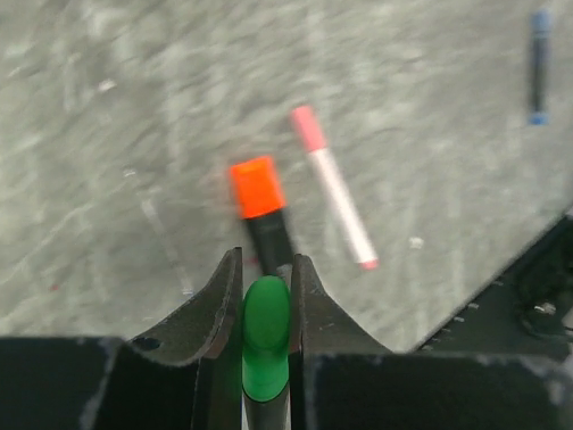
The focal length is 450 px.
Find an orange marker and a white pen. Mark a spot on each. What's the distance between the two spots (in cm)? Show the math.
Orange marker: pixel (257, 190), depth ≈ 26.5 cm
White pen: pixel (306, 123), depth ≈ 29.3 cm
Difference in the image plane ≈ 5.4 cm
Depth difference = 29.3 − 26.5 = 2.8 cm
Straight-line distance = √(difference in the image plane² + depth difference²) = √(5.4² + 2.8²) = 6.1 cm
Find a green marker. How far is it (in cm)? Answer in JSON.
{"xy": [265, 375], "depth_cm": 12.3}
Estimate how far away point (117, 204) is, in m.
0.240
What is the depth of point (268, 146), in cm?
28.7
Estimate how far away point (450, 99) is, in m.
0.376
